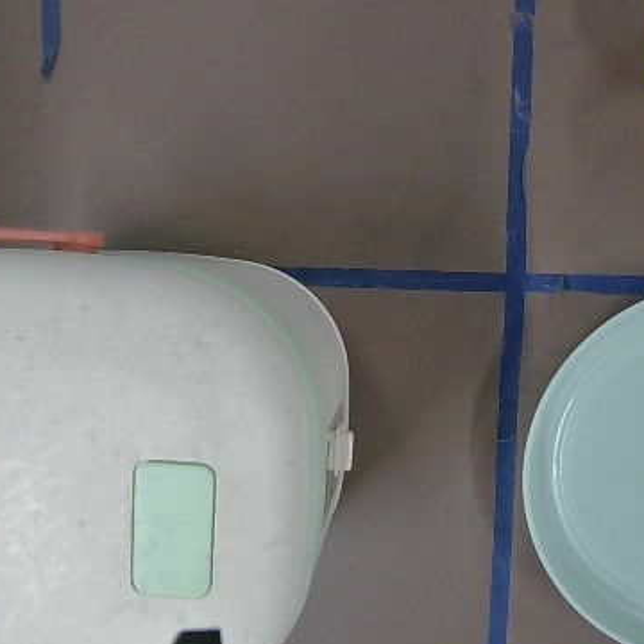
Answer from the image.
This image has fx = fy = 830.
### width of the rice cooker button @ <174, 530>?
2.7cm

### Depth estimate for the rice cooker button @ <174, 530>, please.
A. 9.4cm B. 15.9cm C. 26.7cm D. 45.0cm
C. 26.7cm

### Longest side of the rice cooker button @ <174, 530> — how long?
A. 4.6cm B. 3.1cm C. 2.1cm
A. 4.6cm

